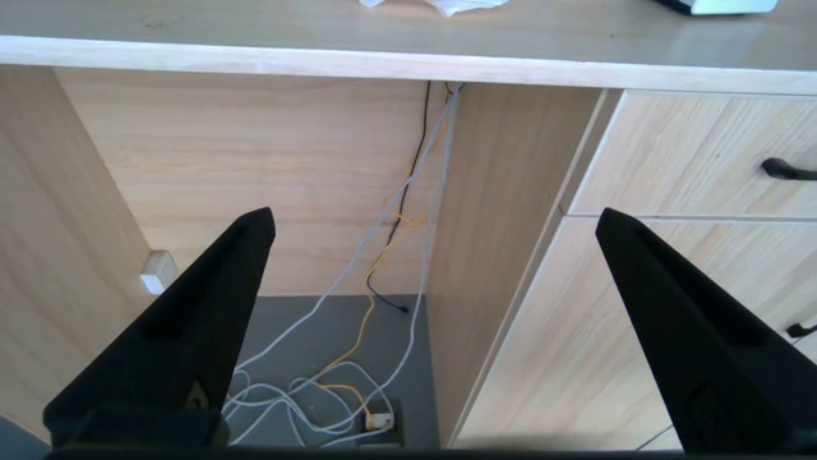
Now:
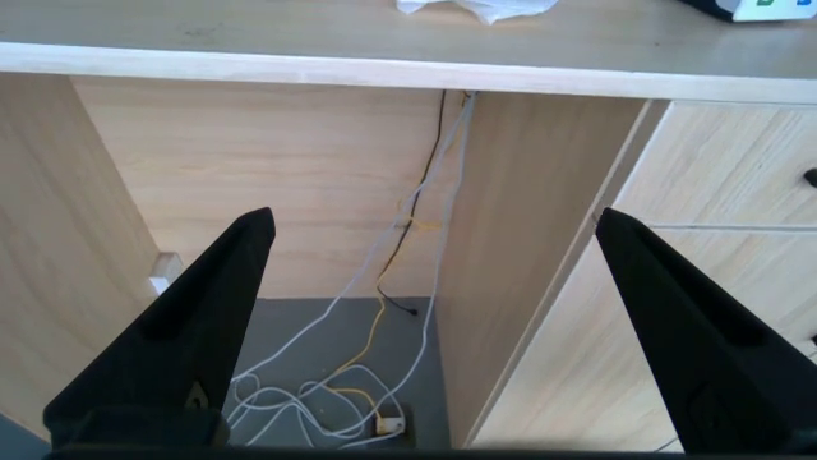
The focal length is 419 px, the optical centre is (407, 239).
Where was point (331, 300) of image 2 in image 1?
[319, 298]
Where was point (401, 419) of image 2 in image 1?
[390, 415]
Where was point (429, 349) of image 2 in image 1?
[417, 345]
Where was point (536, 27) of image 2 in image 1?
[494, 20]
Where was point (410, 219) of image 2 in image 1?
[398, 216]
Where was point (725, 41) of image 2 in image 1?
[683, 33]
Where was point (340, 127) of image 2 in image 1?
[326, 124]
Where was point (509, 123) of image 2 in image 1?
[488, 118]
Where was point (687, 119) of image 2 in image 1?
[641, 108]
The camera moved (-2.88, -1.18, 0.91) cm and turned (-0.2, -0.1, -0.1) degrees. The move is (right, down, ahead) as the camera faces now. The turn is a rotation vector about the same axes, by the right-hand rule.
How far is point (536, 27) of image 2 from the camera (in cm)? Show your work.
In image 1: (494, 20)
Lens distortion: small
Without the rotation = (494, 20) rotated by (0.2, 0.1, 0.1) degrees = (495, 18)
Parallax in x = 495 - 536 = -41 px
Pixels from centre = 495 - 407 = 88 px
Depth = (focal length * move right - pixels from centre * move ahead) / parallax = (419 * (-2.88) - 88 * 0.91) / (-41) = (-1206.72 - 80.08) / (-41) = -1286.8 / (-41) = 31.4 cm
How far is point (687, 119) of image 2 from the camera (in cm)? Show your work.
In image 1: (641, 108)
Lens distortion: small
Without the rotation = (641, 108) rotated by (0.2, 0.1, 0.1) degrees = (642, 107)
Parallax in x = 642 - 687 = -45 px
Pixels from centre = 642 - 407 = 235 px
Depth = (focal length * move right - pixels from centre * move ahead) / parallax = (419 * (-2.88) - 235 * 0.91) / (-45) = (-1206.72 - 213.85) / (-45) = -1420.57 / (-45) = 31.6 cm
